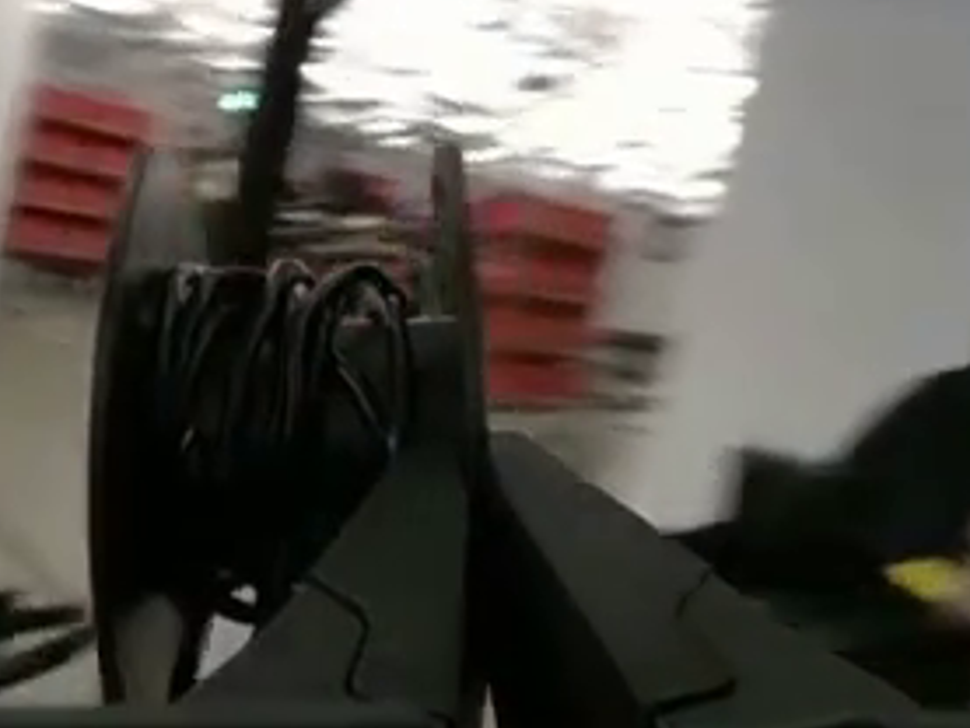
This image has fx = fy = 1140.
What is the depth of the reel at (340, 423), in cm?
11.3
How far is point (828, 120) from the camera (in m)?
3.412
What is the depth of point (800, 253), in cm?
344.4
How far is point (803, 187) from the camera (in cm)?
346.1
